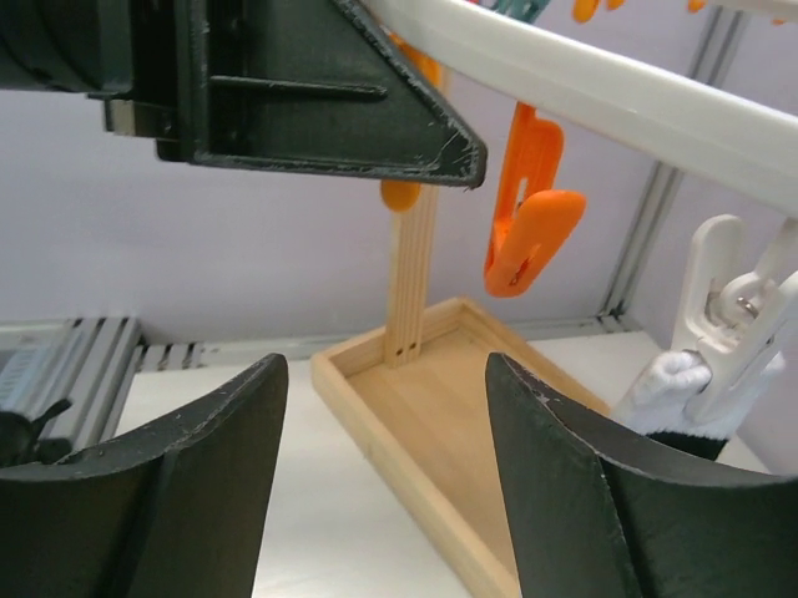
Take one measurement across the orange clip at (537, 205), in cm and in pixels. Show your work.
Actual size ≈ 2.3 cm
Opposite edges: (498, 197), (581, 214)
Apparent size = sqrt((581 - 498)^2 + (214 - 197)^2) = 85 px
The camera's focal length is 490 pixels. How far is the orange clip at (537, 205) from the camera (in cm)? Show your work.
Distance = focal length * actual size / apparent size = 490 * 2.3 / 85 = 13.3 cm
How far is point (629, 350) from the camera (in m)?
0.68
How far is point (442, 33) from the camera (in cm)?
12.8
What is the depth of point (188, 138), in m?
0.14
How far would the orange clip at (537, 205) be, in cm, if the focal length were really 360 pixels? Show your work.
Distance = focal length * actual size / apparent size = 360 * 2.3 / 85 = 9.7 cm
